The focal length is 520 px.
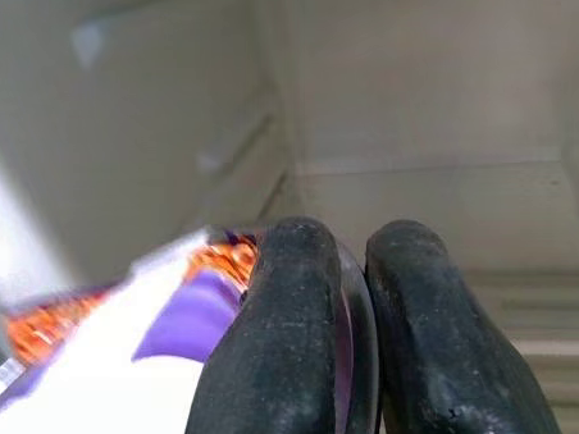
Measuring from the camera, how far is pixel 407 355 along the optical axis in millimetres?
64

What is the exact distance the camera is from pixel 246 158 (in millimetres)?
413

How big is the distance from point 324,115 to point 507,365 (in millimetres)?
451

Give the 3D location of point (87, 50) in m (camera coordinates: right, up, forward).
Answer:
(-0.093, 0.077, 0.242)

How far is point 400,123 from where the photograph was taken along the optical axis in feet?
1.570

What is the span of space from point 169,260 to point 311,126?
37.2 centimetres

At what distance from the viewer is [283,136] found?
494 millimetres

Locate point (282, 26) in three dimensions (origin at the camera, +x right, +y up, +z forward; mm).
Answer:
(-6, 171, 463)

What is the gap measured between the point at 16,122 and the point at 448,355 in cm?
19.7

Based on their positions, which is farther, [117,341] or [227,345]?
[117,341]

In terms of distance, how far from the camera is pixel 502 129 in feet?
1.488

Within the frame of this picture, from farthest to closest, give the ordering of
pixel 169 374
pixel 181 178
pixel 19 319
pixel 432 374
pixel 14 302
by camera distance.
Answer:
pixel 181 178 → pixel 14 302 → pixel 19 319 → pixel 169 374 → pixel 432 374

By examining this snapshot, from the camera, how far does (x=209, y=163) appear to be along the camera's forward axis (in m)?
0.355

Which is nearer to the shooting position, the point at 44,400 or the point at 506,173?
the point at 44,400

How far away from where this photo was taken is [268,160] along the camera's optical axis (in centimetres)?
45.3

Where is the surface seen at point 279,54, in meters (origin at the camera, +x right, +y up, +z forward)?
(-0.009, 0.149, 0.475)

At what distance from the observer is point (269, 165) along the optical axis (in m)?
0.455

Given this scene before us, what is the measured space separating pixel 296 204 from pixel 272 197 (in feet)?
0.210

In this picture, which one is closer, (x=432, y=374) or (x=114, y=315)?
(x=432, y=374)

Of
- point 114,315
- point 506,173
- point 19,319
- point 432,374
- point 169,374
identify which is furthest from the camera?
point 506,173

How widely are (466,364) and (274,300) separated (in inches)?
0.99

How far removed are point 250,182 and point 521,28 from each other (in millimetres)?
255

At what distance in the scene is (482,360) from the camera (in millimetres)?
60
